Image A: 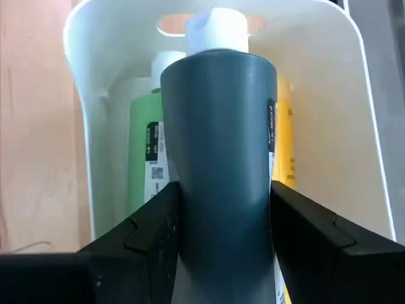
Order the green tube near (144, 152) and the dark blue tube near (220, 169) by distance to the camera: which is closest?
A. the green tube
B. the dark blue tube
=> B
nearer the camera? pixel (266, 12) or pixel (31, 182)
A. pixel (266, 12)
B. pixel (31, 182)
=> A
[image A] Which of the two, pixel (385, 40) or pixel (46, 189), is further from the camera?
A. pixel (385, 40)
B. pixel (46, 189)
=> A
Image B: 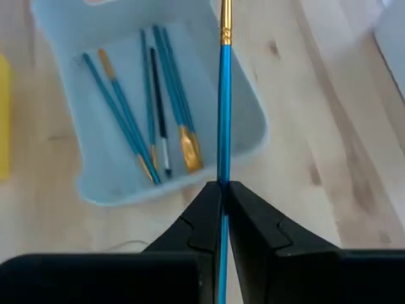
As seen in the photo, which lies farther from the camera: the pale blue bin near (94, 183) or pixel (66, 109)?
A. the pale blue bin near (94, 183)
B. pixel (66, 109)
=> B
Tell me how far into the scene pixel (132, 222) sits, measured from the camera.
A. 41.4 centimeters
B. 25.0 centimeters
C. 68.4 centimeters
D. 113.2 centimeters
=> B
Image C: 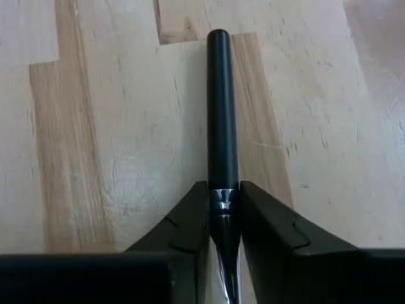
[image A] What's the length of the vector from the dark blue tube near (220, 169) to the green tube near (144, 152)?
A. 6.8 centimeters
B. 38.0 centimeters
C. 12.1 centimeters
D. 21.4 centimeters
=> A
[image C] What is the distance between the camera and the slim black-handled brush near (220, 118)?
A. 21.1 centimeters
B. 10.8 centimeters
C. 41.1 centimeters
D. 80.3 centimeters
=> B
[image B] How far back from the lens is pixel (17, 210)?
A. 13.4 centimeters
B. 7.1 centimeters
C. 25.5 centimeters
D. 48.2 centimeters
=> C
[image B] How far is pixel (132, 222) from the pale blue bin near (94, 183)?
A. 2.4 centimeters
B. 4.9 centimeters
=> B
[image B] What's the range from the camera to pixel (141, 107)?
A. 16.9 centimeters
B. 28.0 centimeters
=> B
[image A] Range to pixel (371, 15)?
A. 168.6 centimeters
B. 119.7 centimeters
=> B
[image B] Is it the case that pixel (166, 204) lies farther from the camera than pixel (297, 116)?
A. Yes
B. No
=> B
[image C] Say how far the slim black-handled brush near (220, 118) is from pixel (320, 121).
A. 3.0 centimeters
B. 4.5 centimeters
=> B
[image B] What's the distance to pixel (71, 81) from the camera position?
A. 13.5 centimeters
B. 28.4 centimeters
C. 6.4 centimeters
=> B
